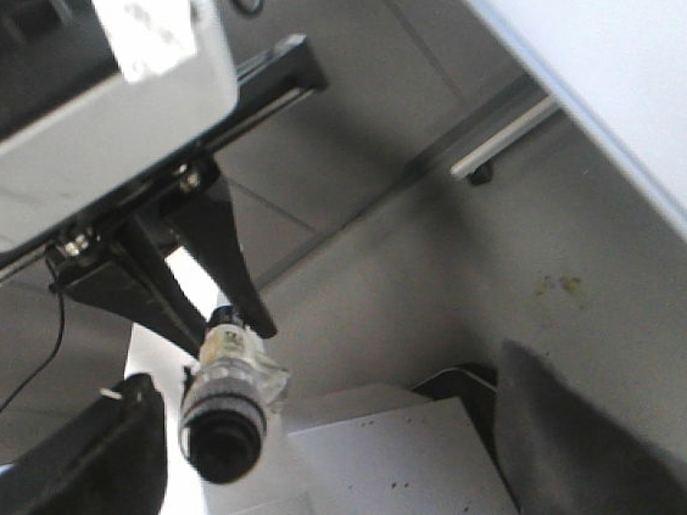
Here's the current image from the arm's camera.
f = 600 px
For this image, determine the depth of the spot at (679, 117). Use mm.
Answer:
About 364 mm.
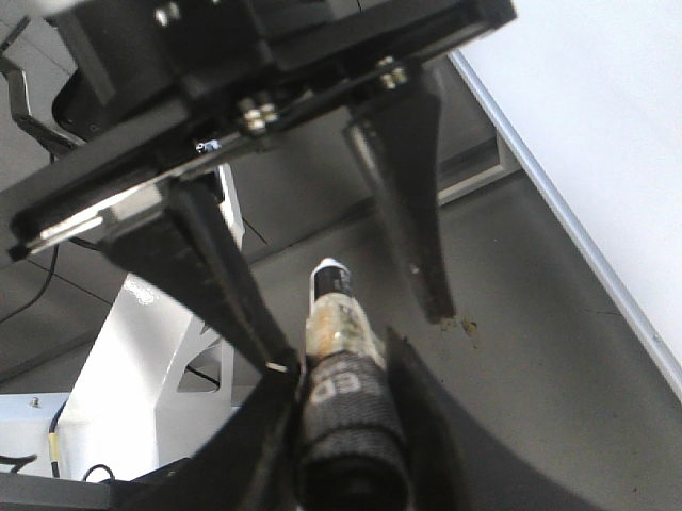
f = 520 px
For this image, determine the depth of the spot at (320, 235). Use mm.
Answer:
About 1334 mm.
